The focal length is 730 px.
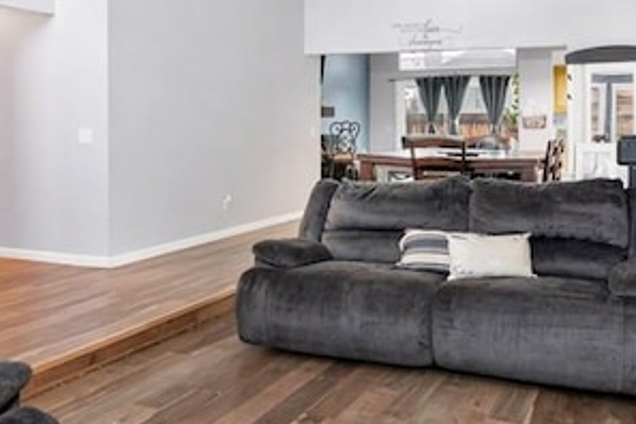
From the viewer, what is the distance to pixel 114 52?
5.69 metres

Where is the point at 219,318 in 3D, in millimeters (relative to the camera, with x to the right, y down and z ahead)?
(-634, 680, 4818)

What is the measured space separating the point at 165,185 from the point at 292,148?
2.36 metres

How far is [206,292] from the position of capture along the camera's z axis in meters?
4.93

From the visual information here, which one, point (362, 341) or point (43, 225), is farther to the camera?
point (43, 225)

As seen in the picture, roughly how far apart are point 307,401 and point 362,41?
18.6 feet

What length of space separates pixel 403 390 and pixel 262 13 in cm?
525

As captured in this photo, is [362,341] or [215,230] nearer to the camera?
[362,341]

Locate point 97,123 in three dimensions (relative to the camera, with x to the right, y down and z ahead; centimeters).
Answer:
(-171, -70, 571)

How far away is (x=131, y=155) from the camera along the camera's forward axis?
595 cm

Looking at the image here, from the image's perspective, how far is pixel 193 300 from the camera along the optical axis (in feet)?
15.5

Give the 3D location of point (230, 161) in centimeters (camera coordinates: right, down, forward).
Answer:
(-87, -52, 729)

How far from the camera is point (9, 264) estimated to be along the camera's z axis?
235 inches

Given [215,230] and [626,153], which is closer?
[626,153]

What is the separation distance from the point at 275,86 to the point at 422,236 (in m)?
4.31

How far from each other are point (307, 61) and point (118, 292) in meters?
4.57

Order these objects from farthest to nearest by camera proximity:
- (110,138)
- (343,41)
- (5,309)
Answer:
1. (343,41)
2. (110,138)
3. (5,309)

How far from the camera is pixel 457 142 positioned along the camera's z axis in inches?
287

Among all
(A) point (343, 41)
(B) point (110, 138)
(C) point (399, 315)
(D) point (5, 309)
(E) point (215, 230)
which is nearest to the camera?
(C) point (399, 315)

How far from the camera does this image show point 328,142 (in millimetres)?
12765

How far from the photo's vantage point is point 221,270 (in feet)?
18.5

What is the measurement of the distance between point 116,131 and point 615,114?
585 centimetres

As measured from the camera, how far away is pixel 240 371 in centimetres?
380
